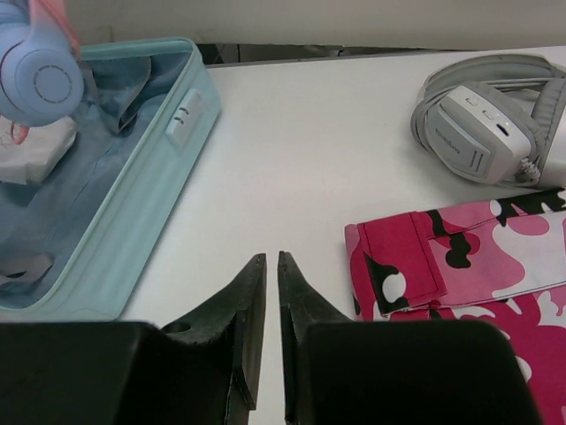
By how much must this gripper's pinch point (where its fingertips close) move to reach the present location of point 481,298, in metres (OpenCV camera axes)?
(0.178, 0.054, 0.155)

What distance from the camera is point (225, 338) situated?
0.207 feet

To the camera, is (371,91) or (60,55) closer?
(60,55)

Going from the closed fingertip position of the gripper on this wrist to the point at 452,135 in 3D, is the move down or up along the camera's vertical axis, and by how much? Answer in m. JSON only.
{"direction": "up", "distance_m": 0.098}

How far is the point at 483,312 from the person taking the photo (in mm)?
299

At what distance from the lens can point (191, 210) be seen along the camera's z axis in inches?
19.56

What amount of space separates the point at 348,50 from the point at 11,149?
1.897 feet

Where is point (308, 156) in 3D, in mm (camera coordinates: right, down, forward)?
(33, -82, 491)

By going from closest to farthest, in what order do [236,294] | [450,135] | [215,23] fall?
1. [236,294]
2. [450,135]
3. [215,23]

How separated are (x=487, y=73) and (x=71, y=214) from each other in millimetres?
627

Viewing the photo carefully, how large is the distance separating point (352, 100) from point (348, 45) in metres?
0.162

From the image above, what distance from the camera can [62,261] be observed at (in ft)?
1.594

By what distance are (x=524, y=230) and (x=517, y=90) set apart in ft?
0.600

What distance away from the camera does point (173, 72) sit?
561 millimetres

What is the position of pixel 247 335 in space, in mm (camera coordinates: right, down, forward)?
(-9, 29, 84)

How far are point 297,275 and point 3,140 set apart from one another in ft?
2.017

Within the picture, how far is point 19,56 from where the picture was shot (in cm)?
31.0

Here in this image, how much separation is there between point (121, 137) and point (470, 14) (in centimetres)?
58.6

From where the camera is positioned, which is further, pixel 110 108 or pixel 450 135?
pixel 110 108

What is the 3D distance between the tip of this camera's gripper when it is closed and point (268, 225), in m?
0.300

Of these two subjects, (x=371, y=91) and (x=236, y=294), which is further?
(x=371, y=91)

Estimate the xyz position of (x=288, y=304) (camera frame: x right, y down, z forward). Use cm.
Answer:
(0.1, 2.3, 9.0)

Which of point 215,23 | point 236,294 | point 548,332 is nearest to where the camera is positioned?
point 236,294

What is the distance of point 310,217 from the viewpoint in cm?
43.7

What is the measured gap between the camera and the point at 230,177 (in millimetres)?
509

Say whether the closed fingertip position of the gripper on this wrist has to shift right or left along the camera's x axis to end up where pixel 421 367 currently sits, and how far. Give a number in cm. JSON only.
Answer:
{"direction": "right", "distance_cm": 1.7}

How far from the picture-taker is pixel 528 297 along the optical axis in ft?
0.949
